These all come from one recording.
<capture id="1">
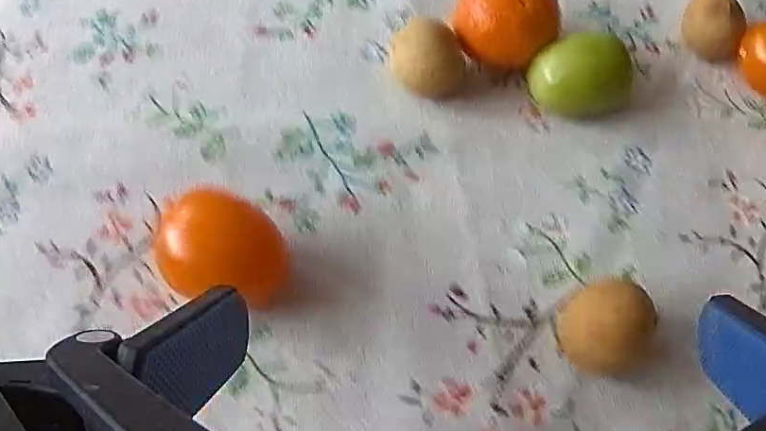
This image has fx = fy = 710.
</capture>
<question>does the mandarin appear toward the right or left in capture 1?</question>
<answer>Right.</answer>
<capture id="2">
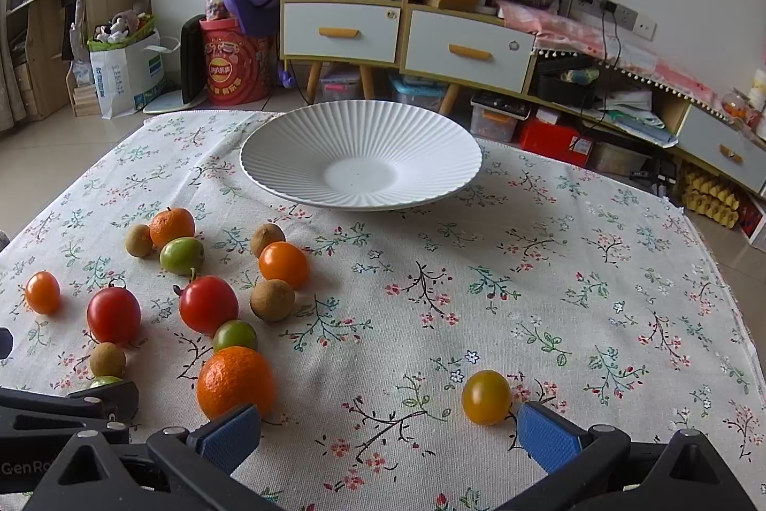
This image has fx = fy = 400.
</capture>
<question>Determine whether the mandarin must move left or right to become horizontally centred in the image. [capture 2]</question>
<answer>Right.</answer>
